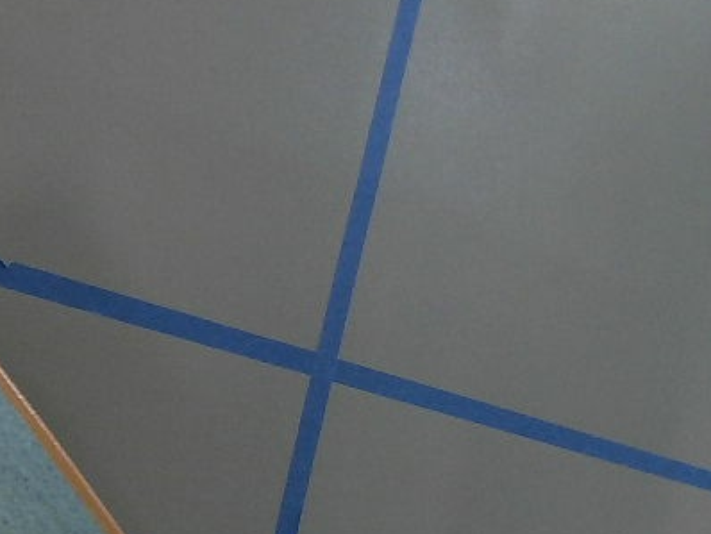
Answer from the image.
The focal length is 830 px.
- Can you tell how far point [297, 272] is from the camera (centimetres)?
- 34.7 cm
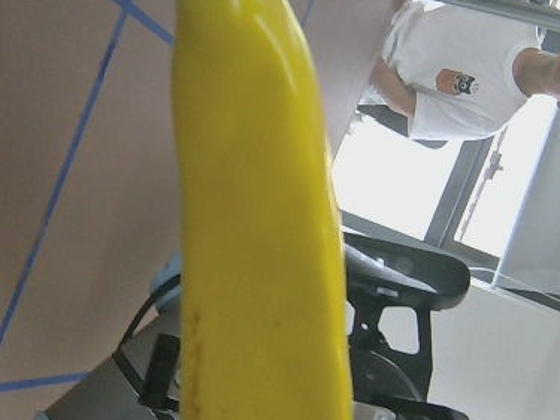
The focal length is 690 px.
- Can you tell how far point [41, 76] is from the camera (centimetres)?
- 57.9 cm
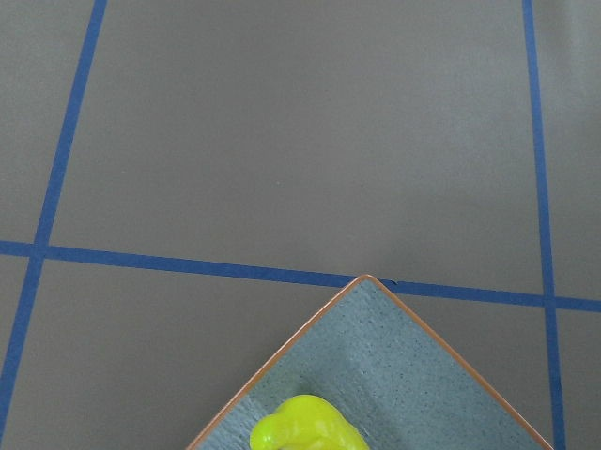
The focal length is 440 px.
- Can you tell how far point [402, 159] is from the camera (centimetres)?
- 37.6 cm
